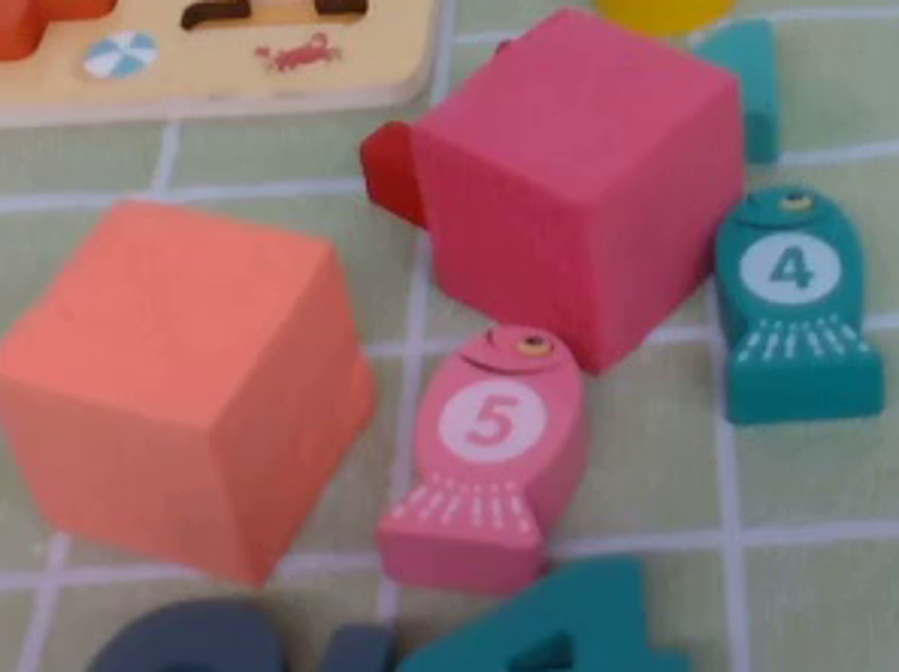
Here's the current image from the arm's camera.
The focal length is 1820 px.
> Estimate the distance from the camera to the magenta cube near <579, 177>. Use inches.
About 10 inches.
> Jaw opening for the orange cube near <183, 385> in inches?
About 2 inches.
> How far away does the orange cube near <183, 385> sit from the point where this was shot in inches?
About 10 inches.
